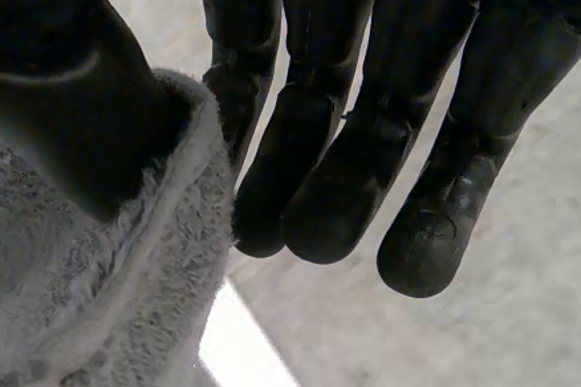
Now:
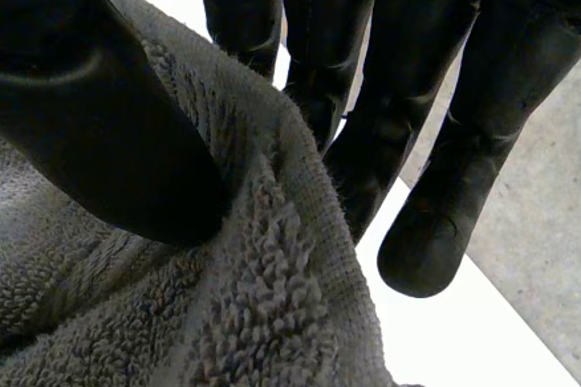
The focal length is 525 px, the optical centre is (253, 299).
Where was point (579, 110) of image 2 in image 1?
[480, 371]
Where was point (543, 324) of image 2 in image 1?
out of view
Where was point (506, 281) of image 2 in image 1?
out of view
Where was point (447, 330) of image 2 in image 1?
out of view
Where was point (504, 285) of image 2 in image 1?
out of view
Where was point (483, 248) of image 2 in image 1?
out of view
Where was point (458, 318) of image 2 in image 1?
out of view
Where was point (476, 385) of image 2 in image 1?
out of view
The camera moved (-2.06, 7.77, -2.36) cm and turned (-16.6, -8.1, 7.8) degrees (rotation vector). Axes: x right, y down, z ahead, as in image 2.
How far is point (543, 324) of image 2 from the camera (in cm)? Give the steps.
In image 1: out of view, so can't triangulate
Estimated depth: about 61.1 cm
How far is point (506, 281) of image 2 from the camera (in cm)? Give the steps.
In image 1: out of view, so can't triangulate
Estimated depth: about 62.1 cm
